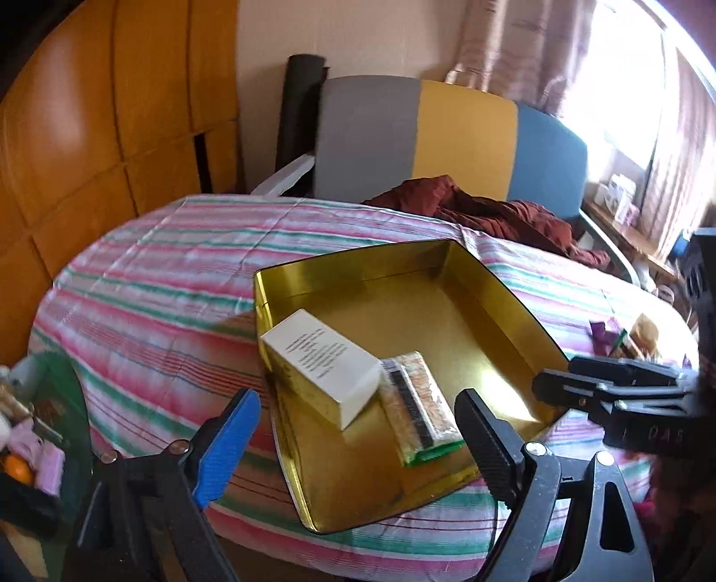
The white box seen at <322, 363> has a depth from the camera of 0.210 meters.
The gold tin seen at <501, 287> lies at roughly 0.294 meters from the camera.
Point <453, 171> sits 0.864 meters from the camera.
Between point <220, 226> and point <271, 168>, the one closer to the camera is point <220, 226>.
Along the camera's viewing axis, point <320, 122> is 0.856 meters out.
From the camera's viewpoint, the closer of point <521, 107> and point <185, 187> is point <521, 107>.
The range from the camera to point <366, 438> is 0.220 meters.
